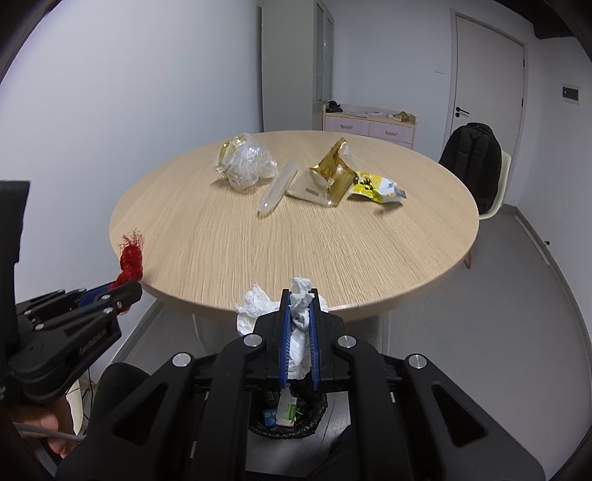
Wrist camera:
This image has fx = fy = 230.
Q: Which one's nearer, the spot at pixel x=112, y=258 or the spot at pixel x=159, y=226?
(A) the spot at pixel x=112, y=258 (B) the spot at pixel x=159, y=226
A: B
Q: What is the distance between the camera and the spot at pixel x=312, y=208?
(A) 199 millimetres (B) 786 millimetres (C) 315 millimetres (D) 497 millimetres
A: C
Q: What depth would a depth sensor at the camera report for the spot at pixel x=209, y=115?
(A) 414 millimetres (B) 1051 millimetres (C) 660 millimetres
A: B
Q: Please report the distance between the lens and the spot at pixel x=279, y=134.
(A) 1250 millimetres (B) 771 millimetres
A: B
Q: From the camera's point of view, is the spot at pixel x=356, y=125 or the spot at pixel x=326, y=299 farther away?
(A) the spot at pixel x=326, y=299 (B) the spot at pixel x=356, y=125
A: B
